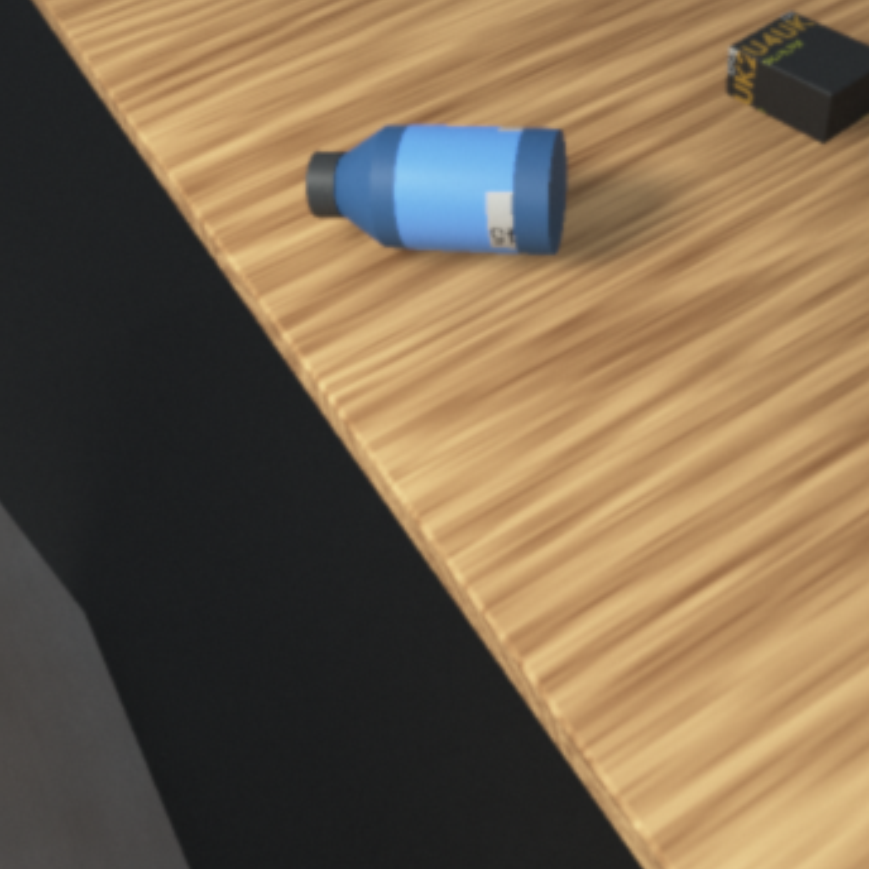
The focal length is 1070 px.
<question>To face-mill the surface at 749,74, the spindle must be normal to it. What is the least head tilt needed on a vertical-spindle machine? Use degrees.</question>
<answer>90</answer>
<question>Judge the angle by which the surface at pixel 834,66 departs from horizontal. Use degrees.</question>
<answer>0</answer>
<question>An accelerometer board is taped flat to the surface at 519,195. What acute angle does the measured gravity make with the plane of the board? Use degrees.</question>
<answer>35</answer>
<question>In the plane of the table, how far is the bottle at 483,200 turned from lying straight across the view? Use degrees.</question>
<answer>13</answer>
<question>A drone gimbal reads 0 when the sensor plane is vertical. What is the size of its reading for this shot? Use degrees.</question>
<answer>50</answer>
